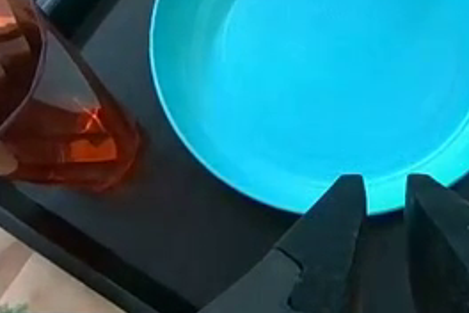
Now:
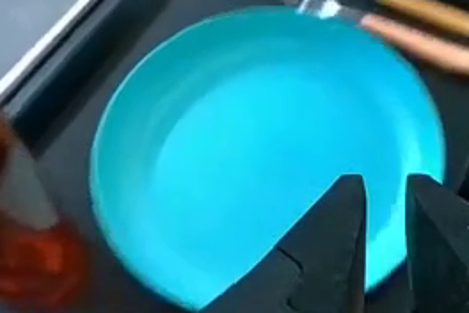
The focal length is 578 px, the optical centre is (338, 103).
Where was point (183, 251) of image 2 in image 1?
[240, 142]
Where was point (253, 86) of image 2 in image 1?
out of view
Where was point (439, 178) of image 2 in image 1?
out of view
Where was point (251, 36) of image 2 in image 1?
out of view
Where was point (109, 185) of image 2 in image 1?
[163, 70]
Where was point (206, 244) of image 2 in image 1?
[264, 136]
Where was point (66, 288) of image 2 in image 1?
[124, 172]
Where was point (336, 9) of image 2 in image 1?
out of view
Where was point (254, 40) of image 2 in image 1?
out of view
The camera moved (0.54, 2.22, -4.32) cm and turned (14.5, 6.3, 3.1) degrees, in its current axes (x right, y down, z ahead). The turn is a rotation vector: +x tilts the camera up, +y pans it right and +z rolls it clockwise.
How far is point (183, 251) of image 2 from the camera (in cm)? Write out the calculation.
In image 1: (240, 142)
Lens distortion: small
Without the rotation = (240, 142) rotated by (-14.5, -6.3, -3.1) degrees = (172, 306)
Parallax in y = 306 - 251 = 55 px
Pixels from centre = 306 - 103 = 203 px
Depth = (focal length * move down - pixels from centre * move ahead) / parallax = (578 * 2.22 - 203 * (-4.32)) / 55 = (1283.16 - (-876.96)) / 55 = 2160.12 / 55 = 39.3 cm
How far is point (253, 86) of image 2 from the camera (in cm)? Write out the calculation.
In image 1: out of view, so can't triangulate
Estimated depth: about 48.4 cm
